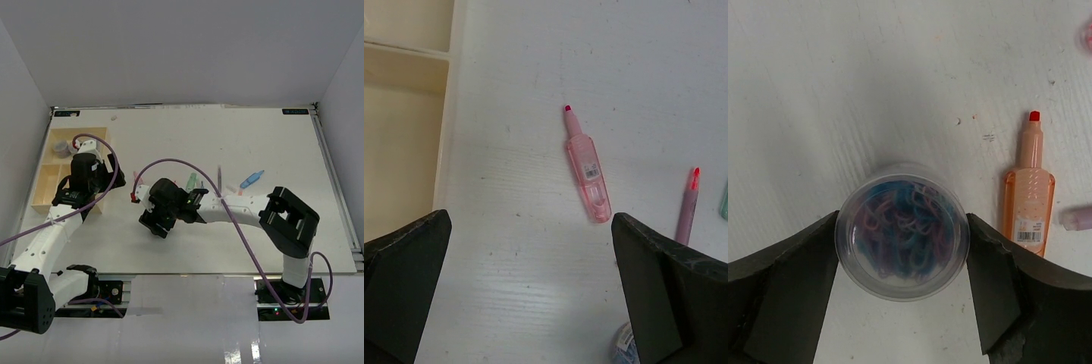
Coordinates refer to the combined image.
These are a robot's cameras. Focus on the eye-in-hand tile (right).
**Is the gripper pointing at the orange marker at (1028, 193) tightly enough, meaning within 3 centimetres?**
no

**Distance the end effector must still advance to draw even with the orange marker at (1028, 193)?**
The orange marker at (1028, 193): 1.9 centimetres.

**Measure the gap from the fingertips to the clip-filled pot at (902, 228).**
Distance is 1.3 centimetres.

